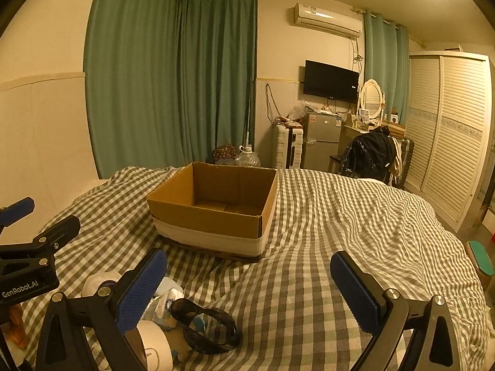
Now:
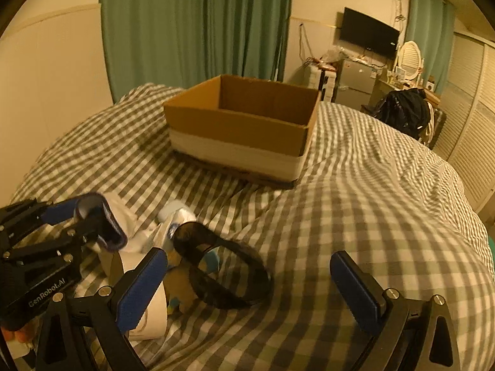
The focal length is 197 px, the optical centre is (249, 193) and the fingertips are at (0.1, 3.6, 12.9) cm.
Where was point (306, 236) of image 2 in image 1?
[263, 302]
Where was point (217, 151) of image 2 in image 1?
[194, 237]
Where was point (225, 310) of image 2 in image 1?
[211, 355]
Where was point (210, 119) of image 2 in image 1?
[185, 213]
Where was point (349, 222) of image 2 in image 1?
[292, 289]
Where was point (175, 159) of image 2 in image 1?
[161, 242]
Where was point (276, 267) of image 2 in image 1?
[243, 325]
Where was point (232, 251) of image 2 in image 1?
[212, 316]
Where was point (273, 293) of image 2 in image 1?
[242, 342]
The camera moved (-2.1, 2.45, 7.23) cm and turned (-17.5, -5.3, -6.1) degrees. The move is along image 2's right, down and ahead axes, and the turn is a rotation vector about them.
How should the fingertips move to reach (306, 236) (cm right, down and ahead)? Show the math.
Match in image 1: (263, 302)
Lens distortion: too large to triangulate
Estimated depth: about 15.1 cm
Right of the camera: about 4.6 cm
Down from the camera: about 3.4 cm
Offset = (right, down, depth) - fingertips = (4.6, 3.4, 15.1) - (0.1, 3.6, 12.9) = (4.5, -0.2, 2.2) cm
Between the fingers? no
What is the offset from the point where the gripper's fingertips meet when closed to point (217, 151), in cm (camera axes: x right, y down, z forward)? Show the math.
Match in image 1: (194, 237)
Lens distortion: too large to triangulate
Estimated depth: about 27.6 cm
Right of the camera: about -4.6 cm
Down from the camera: about -6.2 cm
Offset = (right, down, depth) - fingertips = (-4.6, -6.2, 27.6) - (0.1, 3.6, 12.9) = (-4.7, -9.8, 14.7) cm
Between the fingers? no
